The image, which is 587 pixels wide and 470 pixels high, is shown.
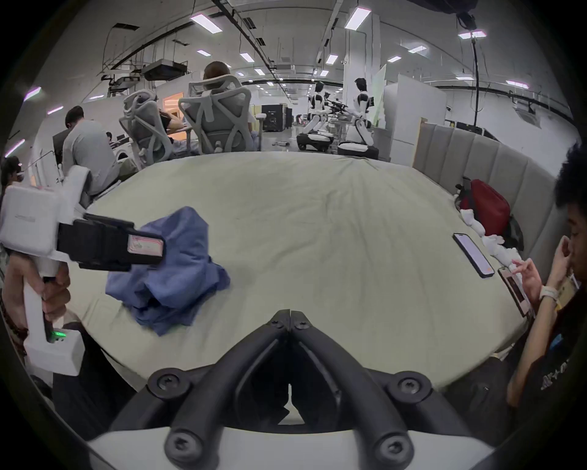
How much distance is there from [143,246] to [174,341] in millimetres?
124

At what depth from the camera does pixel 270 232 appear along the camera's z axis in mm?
344

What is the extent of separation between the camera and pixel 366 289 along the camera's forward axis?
24.0cm

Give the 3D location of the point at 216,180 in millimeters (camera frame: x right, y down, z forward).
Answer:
(-287, -201, 586)

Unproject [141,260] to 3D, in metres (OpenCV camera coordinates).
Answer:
(-0.156, 0.026, 0.132)

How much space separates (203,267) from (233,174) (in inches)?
21.36

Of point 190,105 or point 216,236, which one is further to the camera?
point 190,105

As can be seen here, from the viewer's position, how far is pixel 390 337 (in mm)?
175

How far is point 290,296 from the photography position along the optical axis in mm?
230

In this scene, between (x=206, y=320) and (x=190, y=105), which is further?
(x=190, y=105)

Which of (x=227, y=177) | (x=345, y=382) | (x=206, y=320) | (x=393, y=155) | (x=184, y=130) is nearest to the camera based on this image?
(x=345, y=382)

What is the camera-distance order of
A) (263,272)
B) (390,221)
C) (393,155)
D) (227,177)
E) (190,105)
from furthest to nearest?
(393,155) > (190,105) > (227,177) > (390,221) > (263,272)

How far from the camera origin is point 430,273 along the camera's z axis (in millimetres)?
258

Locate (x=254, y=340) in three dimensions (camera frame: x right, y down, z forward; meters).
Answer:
(-0.019, 0.050, 0.073)

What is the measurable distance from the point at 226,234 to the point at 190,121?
116.8 centimetres

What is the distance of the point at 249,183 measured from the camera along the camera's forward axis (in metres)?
0.559

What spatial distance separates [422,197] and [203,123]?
1338 mm

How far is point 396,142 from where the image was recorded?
2404mm

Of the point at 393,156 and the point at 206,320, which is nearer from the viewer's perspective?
the point at 206,320

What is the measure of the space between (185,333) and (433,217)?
660 mm

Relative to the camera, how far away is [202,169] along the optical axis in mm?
721

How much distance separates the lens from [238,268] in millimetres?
267
